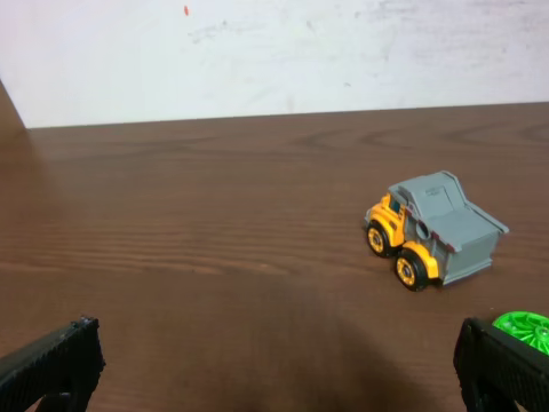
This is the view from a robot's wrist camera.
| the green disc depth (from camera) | 23.6 centimeters. |
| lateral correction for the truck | Right. |
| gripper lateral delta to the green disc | 16.8 centimeters to the right. |
